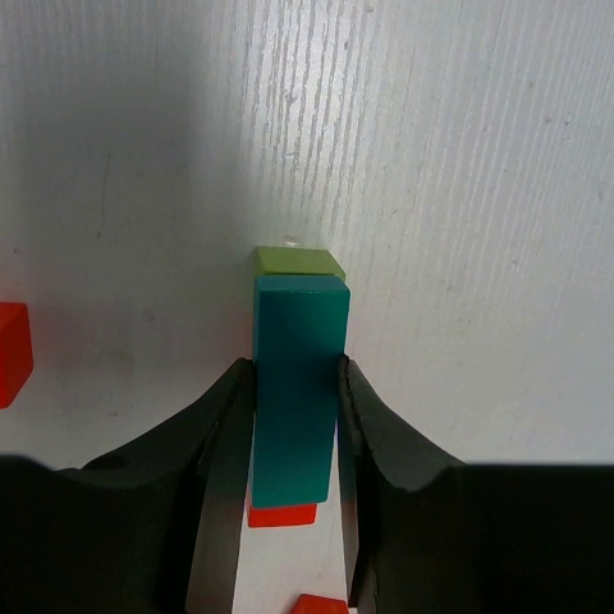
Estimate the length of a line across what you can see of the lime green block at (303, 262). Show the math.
Physical size ≈ 2.6 cm
Edges: (256, 259), (339, 265)
Size in pixels = sqrt((339 - 256)^2 + (265 - 259)^2) = 83 px
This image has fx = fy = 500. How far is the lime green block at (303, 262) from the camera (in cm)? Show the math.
Depth = focal length * physical size / size in pixels = 500 * 2.6 / 83 = 15.7 cm
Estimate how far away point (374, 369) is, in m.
0.196
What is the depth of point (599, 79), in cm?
16.7
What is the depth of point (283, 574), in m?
0.231
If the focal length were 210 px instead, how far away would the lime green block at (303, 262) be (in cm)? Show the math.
Depth = focal length * physical size / size in pixels = 210 * 2.6 / 83 = 6.6 cm
